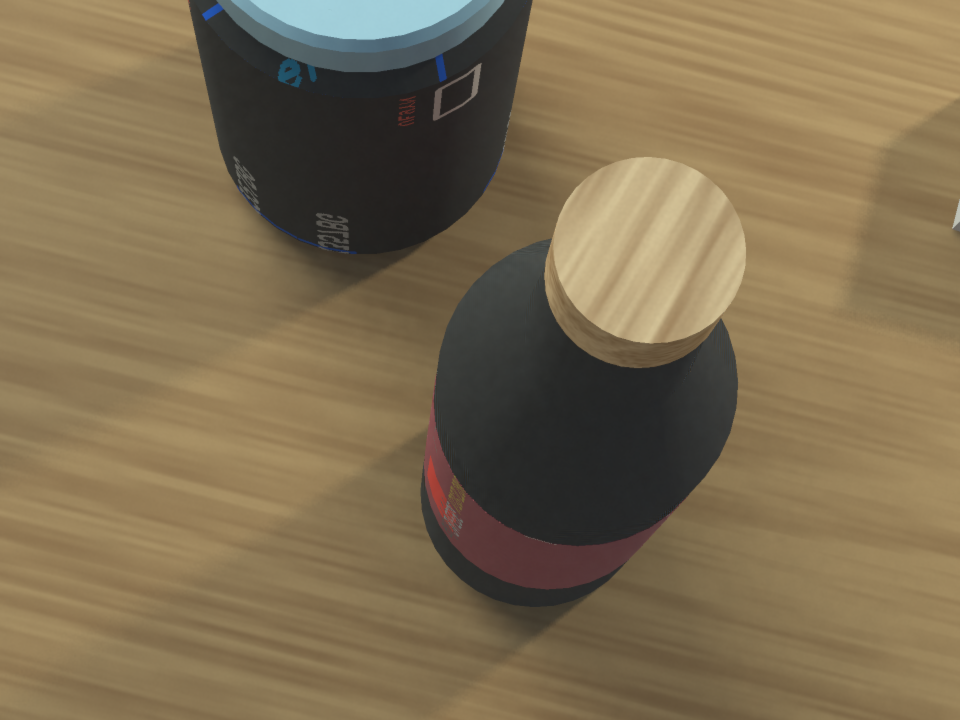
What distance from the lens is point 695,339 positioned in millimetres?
324

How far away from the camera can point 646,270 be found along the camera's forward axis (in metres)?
0.320

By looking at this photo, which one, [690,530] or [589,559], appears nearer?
[589,559]

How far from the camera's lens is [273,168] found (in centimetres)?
50.0

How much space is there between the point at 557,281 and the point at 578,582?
185 mm

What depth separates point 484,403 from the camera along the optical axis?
0.390m

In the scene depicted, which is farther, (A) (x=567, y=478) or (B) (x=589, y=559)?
(B) (x=589, y=559)

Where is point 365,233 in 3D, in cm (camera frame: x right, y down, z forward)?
(-2.9, -3.3, 53.3)

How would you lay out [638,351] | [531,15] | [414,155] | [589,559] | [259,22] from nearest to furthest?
[638,351], [259,22], [589,559], [414,155], [531,15]

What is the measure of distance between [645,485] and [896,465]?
0.178 meters

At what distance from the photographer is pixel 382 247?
0.547 meters

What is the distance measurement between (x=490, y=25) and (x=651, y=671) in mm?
186

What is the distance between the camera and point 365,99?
0.436m

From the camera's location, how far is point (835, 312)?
0.561 meters

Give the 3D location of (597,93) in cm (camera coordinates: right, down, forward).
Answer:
(3.2, -7.4, 57.1)

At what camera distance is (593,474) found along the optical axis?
1.267 ft

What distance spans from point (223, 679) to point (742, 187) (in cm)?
19.2
